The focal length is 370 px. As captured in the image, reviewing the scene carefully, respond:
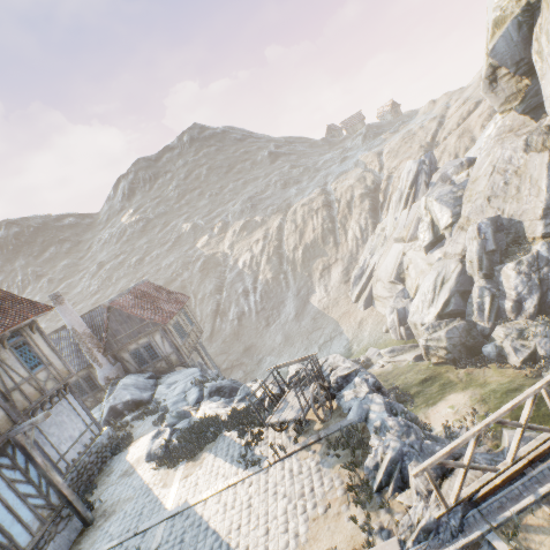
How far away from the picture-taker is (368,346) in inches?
1329

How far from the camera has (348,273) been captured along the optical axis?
152 feet

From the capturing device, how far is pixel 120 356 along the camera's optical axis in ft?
81.9

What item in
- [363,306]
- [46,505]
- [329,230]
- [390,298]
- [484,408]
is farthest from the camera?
[329,230]

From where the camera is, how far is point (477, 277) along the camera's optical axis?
25.1m

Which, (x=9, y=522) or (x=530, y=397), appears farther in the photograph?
(x=9, y=522)

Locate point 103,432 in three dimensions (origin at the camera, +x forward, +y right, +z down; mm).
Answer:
(17243, -7985, 7427)

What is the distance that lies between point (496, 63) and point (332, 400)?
27.5 m

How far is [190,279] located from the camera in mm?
65506

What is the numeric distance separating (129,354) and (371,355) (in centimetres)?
1970

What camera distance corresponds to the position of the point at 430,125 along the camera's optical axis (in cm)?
5936

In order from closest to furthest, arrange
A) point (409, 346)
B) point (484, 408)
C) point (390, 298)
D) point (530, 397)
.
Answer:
point (530, 397)
point (484, 408)
point (409, 346)
point (390, 298)

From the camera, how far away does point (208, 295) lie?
58090 millimetres

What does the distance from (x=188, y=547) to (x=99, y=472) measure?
29.6ft

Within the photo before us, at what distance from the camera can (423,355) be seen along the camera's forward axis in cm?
2586

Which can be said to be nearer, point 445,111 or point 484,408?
point 484,408

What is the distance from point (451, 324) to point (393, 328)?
811 centimetres

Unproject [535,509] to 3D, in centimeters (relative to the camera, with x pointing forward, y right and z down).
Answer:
(544, 414, 372)

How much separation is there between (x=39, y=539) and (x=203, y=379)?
9085 mm

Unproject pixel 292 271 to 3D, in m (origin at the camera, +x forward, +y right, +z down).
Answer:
(53.05, 2.61, -0.35)

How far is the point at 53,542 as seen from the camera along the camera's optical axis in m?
11.3

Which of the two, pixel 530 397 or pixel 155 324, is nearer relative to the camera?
pixel 530 397

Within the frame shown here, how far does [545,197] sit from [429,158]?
52.9ft
